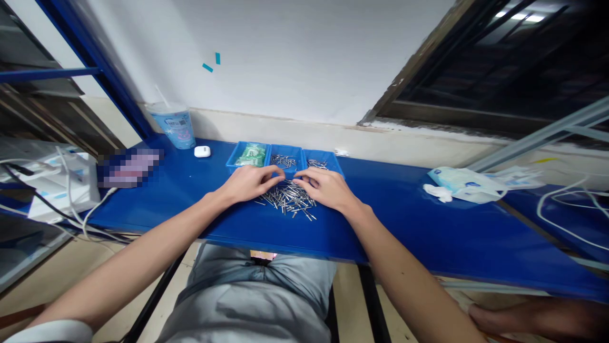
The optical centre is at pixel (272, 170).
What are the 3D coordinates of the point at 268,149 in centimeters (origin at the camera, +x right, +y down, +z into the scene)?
(-1.0, -7.9, 42.7)

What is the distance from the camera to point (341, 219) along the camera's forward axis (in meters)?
0.32

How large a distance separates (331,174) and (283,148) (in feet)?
0.72

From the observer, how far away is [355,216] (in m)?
0.26

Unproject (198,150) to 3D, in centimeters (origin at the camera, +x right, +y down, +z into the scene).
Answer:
(-21.5, -7.7, 44.0)

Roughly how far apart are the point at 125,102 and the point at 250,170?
47.5cm

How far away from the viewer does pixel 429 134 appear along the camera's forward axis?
1.503 feet

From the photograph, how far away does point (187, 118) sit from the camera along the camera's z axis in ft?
1.29

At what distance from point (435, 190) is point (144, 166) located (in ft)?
2.58

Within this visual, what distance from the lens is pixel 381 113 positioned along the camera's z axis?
453mm

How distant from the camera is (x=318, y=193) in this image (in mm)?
290

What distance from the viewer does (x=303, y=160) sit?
40.0cm

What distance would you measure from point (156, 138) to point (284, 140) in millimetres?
441

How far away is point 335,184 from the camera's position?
272mm

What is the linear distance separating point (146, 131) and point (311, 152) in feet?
1.80

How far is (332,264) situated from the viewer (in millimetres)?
458

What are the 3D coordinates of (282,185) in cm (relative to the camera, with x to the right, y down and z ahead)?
(2.7, 4.9, 37.5)

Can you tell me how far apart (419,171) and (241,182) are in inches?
23.90
